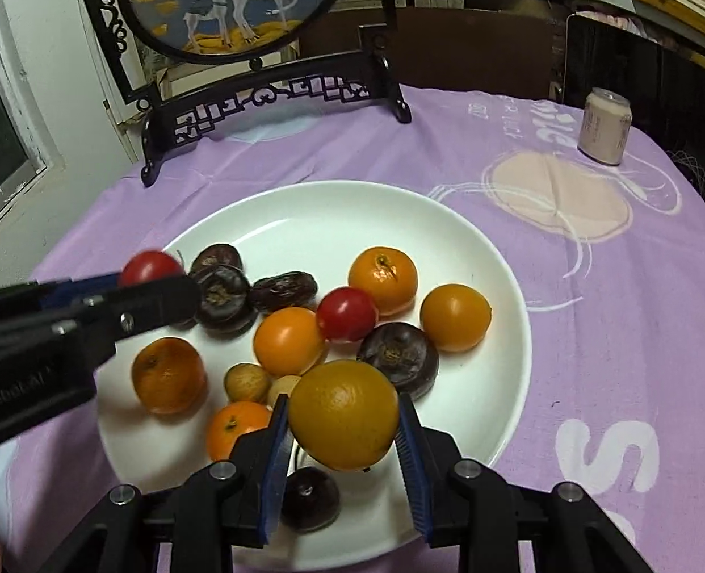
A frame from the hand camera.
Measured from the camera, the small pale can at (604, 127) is 30.6 cm away.
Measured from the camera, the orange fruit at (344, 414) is 9.4 cm away.
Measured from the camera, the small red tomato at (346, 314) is 16.7 cm away.
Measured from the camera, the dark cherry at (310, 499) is 12.0 cm away.
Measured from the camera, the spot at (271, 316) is 17.9 cm away.
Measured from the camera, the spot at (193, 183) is 37.1 cm away.
